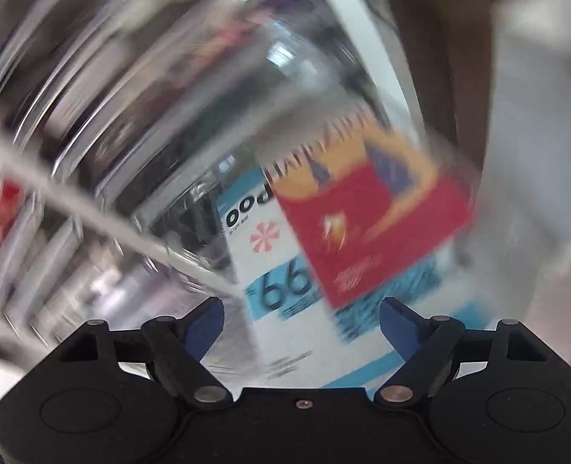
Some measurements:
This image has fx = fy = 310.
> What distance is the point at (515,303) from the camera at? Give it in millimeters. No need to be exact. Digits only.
546
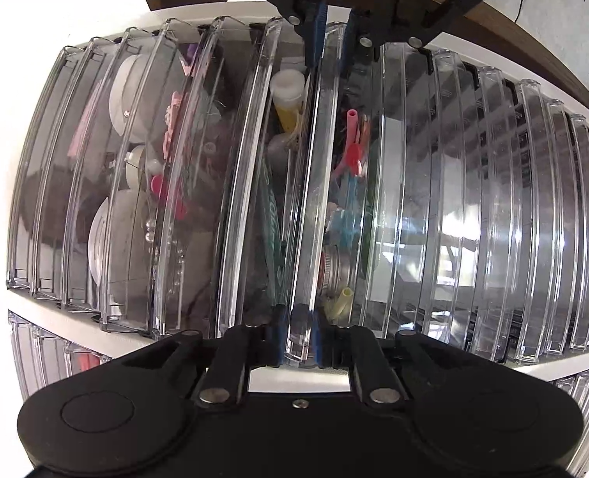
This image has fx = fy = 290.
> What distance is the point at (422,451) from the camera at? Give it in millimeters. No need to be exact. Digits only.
42
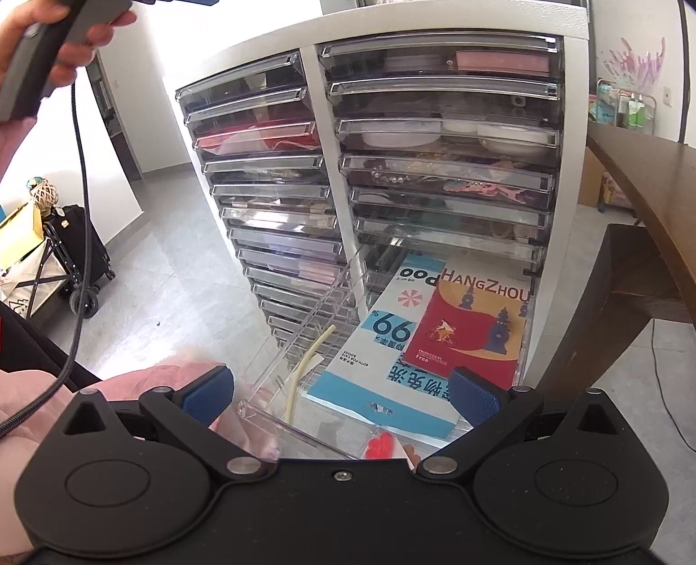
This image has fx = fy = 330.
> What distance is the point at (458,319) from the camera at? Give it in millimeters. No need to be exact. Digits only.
353
